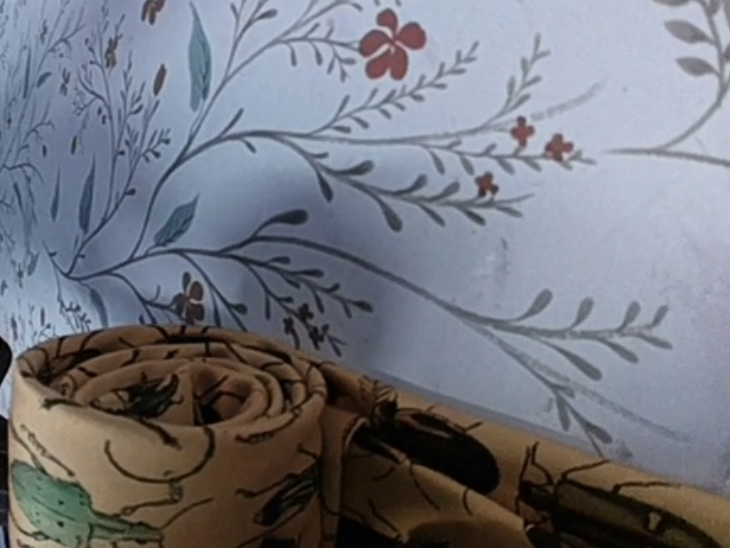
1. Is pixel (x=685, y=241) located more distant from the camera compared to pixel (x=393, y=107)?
no
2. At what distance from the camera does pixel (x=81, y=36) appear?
8.2 inches
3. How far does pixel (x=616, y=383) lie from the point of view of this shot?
2.9 inches
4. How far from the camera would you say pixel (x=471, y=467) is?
3.4 inches
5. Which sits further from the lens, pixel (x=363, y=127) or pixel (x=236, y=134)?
pixel (x=236, y=134)
